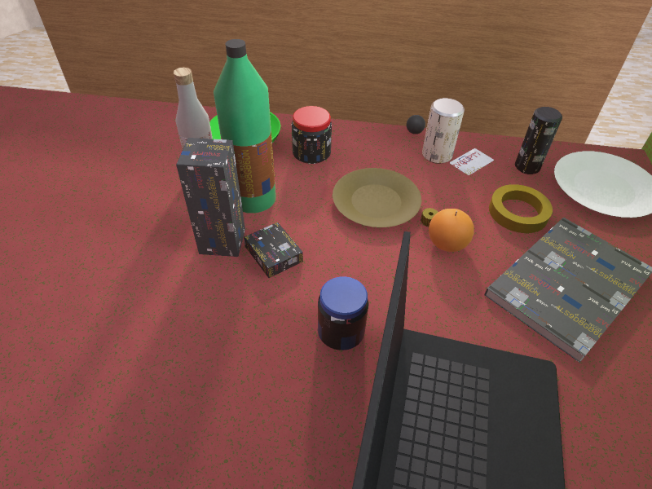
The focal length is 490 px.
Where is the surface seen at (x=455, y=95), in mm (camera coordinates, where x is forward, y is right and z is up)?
(1431, 377, 432)

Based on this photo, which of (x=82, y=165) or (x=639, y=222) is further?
(x=82, y=165)

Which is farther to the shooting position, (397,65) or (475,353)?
(397,65)

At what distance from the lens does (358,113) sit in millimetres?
1521

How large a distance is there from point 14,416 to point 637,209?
110.5cm

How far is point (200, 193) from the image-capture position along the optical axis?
0.761 m

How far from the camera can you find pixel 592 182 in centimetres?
101.7

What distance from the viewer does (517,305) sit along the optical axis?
78.3cm

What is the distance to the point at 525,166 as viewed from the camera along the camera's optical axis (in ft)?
3.361

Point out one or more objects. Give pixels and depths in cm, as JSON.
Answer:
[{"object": "bottle", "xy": [247, 127], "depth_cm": 80.3}, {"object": "book", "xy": [570, 287], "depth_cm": 81.0}, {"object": "jar", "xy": [311, 134], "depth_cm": 98.9}]

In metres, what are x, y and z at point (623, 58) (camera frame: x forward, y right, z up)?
(1.286, 0.777, 0.486)

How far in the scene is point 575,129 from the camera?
145.4 centimetres

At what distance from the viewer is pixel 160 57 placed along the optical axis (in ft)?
4.855

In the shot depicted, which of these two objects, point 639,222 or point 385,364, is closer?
point 385,364

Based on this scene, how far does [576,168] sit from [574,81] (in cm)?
44.5

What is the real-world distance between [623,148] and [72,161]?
1.205 meters

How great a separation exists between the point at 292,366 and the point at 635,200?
0.761 meters

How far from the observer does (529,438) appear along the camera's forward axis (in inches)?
25.42
